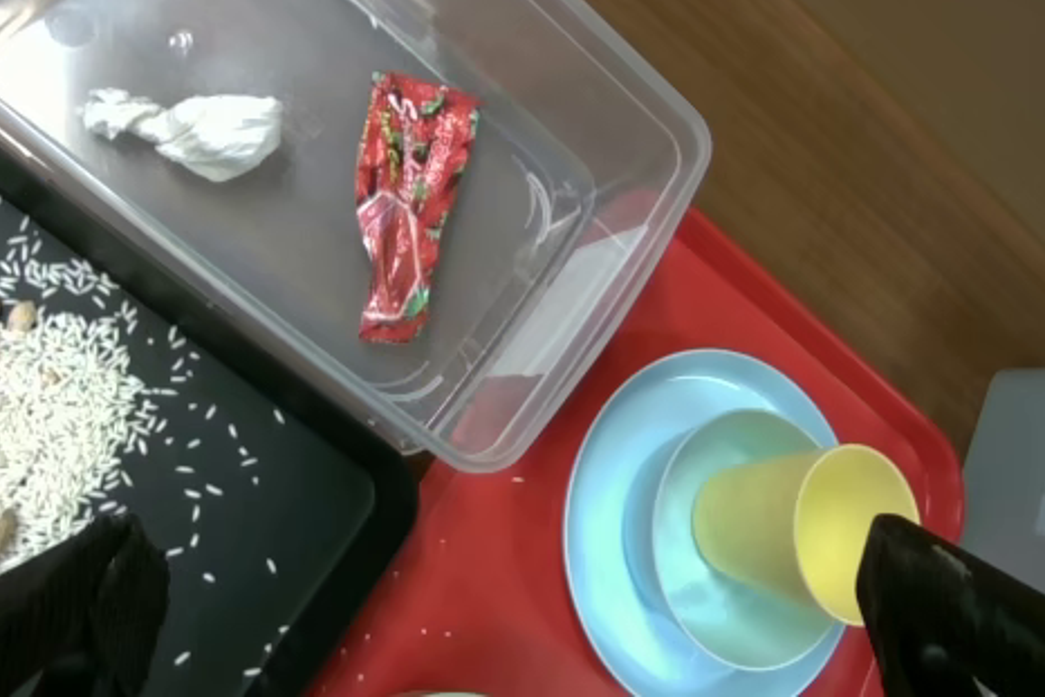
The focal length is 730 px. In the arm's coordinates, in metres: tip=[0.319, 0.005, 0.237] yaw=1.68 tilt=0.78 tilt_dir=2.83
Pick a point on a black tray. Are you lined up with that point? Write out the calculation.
Black tray: at (324, 518)
Going straight down, the gripper lands at: (299, 496)
Offset right in the picture: about 0.011 m
Offset up in the picture: about -0.009 m
Picture right, in the arm's axes = (cos(yaw), sin(yaw)) = (cos(1.68), sin(1.68)) = (-0.109, 0.994)
Picture up, in the arm's axes = (-sin(yaw), cos(yaw)) = (-0.994, -0.109)
Move = offset right * picture right + offset up * picture up = 0.011 * (-0.109, 0.994) + (-0.009) * (-0.994, -0.109) = (0.008, 0.012) m
Target = tip + move = (0.319, 0.005) + (0.008, 0.012) = (0.327, 0.017) m
Distance to move = sqrt(0.008^2 + 0.012^2) = 0.014 m
Lined up (within 0.02 m)? 0.014 < 0.02, so yes
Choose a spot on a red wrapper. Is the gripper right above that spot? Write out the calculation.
Red wrapper: at (418, 133)
Going straight down, the gripper lands at: (299, 496)
Offset right in the picture: about 0.041 m
Offset up in the picture: about 0.173 m
Picture right, in the arm's axes = (cos(yaw), sin(yaw)) = (cos(1.68), sin(1.68)) = (-0.109, 0.994)
Picture up, in the arm's axes = (-sin(yaw), cos(yaw)) = (-0.994, -0.109)
Move = offset right * picture right + offset up * picture up = 0.041 * (-0.109, 0.994) + 0.173 * (-0.994, -0.109) = (-0.176, 0.022) m
Target = tip + move = (0.319, 0.005) + (-0.176, 0.022) = (0.143, 0.027) m
Distance to move = sqrt((-0.176)^2 + 0.022^2) = 0.177 m
Lined up (within 0.02 m)? 0.177 >= 0.02, so no
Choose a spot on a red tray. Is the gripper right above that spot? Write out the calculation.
Red tray: at (469, 628)
Going straight down, the gripper lands at: (299, 496)
Offset right in the picture: about 0.080 m
Offset up in the picture: about -0.059 m
Picture right, in the arm's axes = (cos(yaw), sin(yaw)) = (cos(1.68), sin(1.68)) = (-0.109, 0.994)
Picture up, in the arm's axes = (-sin(yaw), cos(yaw)) = (-0.994, -0.109)
Move = offset right * picture right + offset up * picture up = 0.080 * (-0.109, 0.994) + (-0.059) * (-0.994, -0.109) = (0.050, 0.086) m
Target = tip + move = (0.319, 0.005) + (0.050, 0.086) = (0.369, 0.091) m
Distance to move = sqrt(0.050^2 + 0.086^2) = 0.099 m
Lined up (within 0.02 m)? 0.099 >= 0.02, so no
